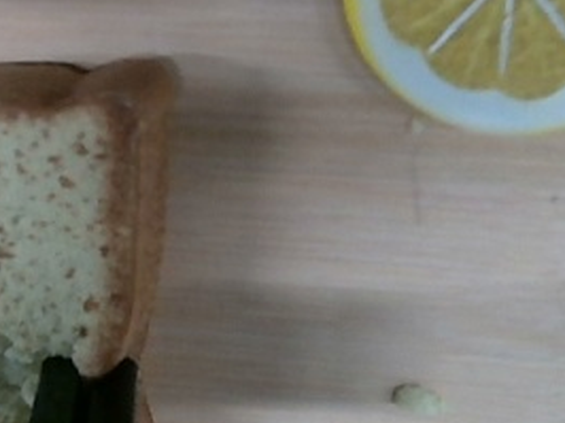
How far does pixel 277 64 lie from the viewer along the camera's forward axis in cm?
14.7

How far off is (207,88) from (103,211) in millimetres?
31

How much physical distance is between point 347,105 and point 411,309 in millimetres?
46

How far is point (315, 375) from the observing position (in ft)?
0.590

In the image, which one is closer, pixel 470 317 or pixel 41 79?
pixel 41 79

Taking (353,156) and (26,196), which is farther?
(353,156)

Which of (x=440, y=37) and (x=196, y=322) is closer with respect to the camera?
(x=440, y=37)

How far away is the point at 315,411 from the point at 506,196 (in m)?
0.061

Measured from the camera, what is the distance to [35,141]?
0.128 metres

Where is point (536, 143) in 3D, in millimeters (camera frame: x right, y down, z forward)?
(45, -13, 156)

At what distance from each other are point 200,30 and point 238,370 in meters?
0.074

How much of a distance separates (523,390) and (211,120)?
86 millimetres

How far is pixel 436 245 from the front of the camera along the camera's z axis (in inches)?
6.52

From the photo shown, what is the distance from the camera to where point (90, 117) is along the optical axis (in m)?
0.127

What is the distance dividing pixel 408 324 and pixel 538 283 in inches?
1.01

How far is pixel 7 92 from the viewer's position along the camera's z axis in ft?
0.432

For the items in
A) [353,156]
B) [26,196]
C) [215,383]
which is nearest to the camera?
[26,196]

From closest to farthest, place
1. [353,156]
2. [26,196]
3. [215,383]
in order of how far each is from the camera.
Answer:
[26,196] → [353,156] → [215,383]

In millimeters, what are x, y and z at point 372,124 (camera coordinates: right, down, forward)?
(16, -16, 153)

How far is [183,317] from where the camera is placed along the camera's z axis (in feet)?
0.564

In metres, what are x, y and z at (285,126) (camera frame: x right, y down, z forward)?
(0.000, -0.016, 0.153)

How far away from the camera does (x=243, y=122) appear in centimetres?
15.2

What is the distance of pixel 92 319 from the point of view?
143mm
